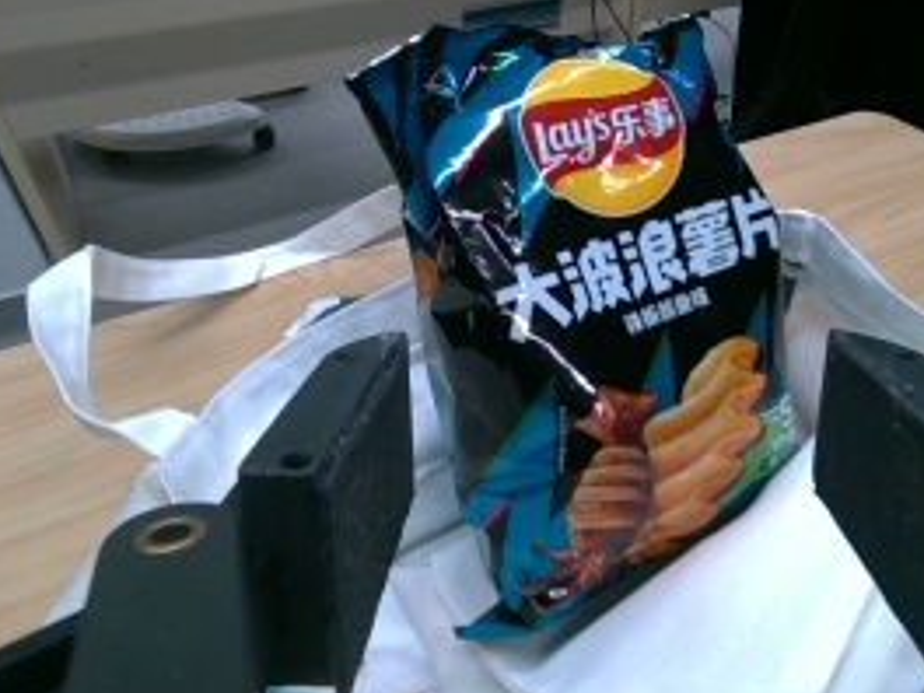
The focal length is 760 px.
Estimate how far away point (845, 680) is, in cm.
20.4
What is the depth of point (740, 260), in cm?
26.3
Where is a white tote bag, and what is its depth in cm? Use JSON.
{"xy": [778, 677], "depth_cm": 21.9}
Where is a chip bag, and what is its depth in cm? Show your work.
Location: (589, 215)
Edge pixels: (539, 34), (648, 572)
Size in the image = √((648 − 539)² + (572 − 34)²) = 549 px
Real size ≈ 18.6 cm
Distance = focal length × real size ÷ size in the image = 760 × 18.6 ÷ 549 = 25.7 cm
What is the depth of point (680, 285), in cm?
25.3
